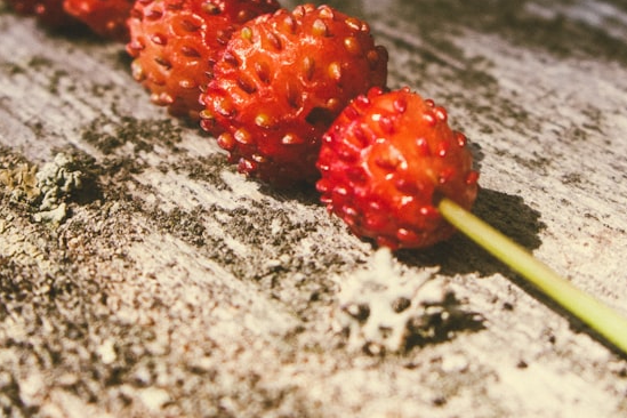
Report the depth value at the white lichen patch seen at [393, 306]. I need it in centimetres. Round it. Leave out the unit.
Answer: 6
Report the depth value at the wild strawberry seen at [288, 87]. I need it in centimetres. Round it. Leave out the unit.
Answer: 7
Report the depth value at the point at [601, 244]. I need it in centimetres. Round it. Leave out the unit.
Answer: 7
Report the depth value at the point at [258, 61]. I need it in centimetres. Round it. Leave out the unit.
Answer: 7
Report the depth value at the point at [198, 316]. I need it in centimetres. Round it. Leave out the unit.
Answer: 6
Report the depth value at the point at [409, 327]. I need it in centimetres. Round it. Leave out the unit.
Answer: 6
